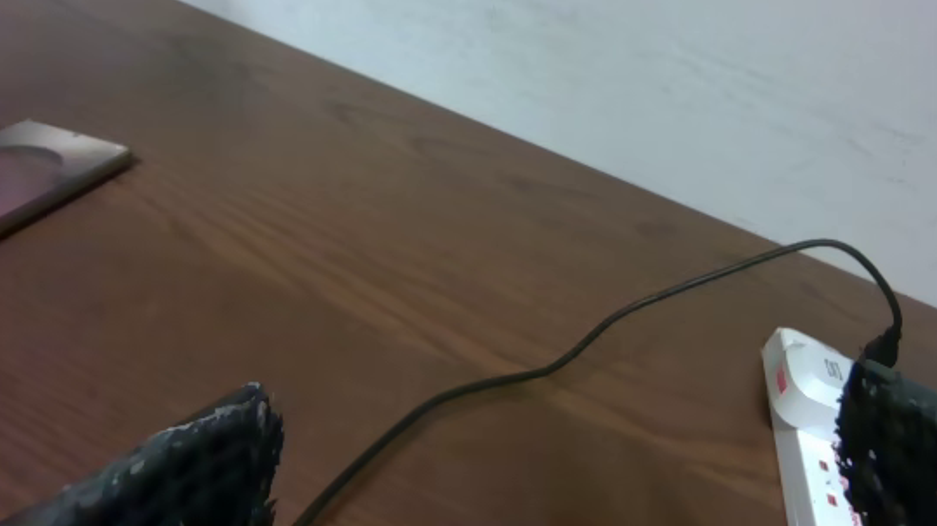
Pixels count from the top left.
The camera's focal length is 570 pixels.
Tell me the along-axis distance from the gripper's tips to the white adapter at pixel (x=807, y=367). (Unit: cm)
19.6
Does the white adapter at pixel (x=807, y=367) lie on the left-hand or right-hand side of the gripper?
right
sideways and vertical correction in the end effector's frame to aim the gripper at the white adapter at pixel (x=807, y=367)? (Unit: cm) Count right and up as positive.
15.7, -14.9
